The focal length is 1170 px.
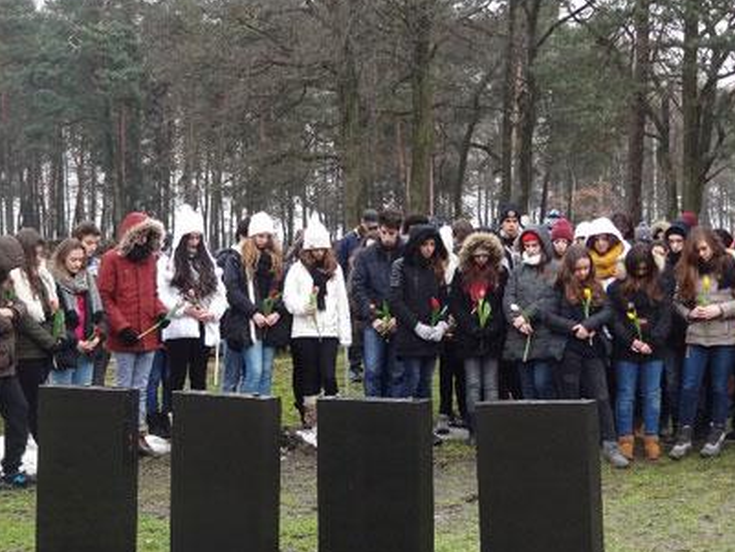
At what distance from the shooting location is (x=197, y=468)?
5.95 meters

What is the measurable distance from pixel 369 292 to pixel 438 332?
958 mm

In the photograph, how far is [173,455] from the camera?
6055 mm

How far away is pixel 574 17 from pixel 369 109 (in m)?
5.75

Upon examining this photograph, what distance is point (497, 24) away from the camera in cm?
3432

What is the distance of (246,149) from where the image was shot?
31.7 meters

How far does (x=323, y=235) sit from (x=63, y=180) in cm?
5553

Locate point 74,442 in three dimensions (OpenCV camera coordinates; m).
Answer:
(-1.53, 0.87, 6.18)

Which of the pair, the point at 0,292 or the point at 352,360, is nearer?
the point at 0,292

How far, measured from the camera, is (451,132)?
46.1 metres

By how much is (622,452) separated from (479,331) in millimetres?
1589

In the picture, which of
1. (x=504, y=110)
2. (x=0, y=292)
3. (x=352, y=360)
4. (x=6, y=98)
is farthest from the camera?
(x=6, y=98)

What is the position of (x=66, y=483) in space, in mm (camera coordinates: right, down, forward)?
(-1567, 1082, 6194)

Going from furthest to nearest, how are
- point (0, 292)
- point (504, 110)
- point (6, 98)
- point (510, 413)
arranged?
point (6, 98) → point (504, 110) → point (0, 292) → point (510, 413)

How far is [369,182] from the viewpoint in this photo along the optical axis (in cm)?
3716

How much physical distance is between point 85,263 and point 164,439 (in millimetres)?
1732

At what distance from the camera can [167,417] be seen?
10974 mm

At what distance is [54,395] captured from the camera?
20.4 ft

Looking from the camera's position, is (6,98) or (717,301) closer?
(717,301)

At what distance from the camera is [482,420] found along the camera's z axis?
17.6 ft

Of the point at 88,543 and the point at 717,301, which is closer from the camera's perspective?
the point at 88,543

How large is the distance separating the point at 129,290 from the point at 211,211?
162ft

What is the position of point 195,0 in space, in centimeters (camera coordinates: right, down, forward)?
(-426, -681, 2917)
